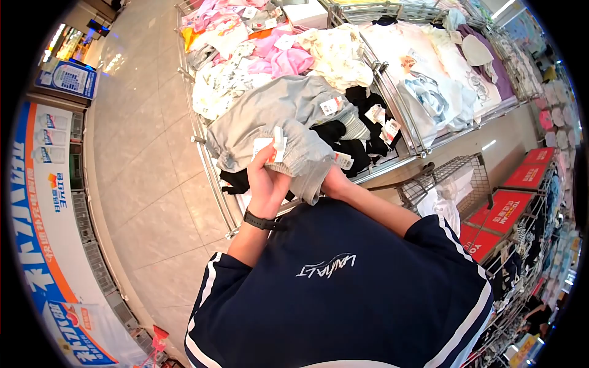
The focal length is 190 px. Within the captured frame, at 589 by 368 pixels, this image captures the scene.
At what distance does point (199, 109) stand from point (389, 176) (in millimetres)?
1430

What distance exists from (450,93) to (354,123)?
0.505m

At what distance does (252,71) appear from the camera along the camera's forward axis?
0.584m

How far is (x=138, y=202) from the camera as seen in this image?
4.891 ft

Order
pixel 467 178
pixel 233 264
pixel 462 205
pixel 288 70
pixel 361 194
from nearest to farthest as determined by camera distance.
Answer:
pixel 233 264
pixel 361 194
pixel 288 70
pixel 467 178
pixel 462 205

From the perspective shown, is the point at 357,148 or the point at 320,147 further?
the point at 357,148

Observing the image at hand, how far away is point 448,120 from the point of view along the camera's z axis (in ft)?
1.914

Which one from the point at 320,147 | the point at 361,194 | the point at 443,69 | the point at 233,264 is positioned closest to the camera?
the point at 320,147

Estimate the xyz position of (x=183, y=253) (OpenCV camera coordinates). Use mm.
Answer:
(-1221, 679, 1584)

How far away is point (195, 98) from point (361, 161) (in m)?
0.695

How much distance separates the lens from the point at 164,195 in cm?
152.7

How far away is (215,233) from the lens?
160.4 centimetres

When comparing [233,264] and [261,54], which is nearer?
[233,264]

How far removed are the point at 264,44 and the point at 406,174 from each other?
1.381 meters

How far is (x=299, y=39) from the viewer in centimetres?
57.9

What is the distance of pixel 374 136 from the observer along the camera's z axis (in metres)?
0.613

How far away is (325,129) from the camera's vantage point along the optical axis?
0.590 m

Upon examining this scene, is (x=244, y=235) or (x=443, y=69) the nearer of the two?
(x=244, y=235)

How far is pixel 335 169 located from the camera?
40.3cm

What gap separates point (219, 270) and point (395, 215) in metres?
0.386

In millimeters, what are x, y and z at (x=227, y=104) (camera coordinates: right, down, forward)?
(-277, -312, 618)

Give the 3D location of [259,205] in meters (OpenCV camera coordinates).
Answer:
(-0.076, 0.033, 0.336)

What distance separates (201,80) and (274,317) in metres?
0.841
